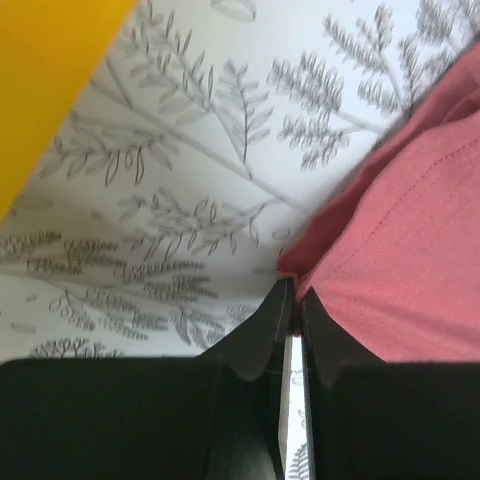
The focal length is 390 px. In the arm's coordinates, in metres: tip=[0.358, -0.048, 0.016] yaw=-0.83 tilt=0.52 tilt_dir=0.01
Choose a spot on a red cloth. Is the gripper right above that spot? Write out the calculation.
Red cloth: at (472, 244)
Where the gripper would land: (293, 290)
Offset right in the image ≈ 0.080 m
Offset up in the image ≈ 0.007 m
Image right, in the arm's axes = (cos(yaw), sin(yaw)) = (cos(-0.83), sin(-0.83)) = (0.675, -0.738)
Image up, in the arm's axes = (-sin(yaw), cos(yaw)) = (0.738, 0.675)
Move = offset right · image right + offset up · image up = 0.080 · (0.675, -0.738) + 0.007 · (0.738, 0.675) = (0.059, -0.054) m
New position = tip + move = (0.358, -0.048) + (0.059, -0.054) = (0.417, -0.102) m
Distance to move = √(0.059² + (-0.054)²) = 0.080 m
Lined up (within 0.02 m)? 0.080 ≥ 0.02, so no
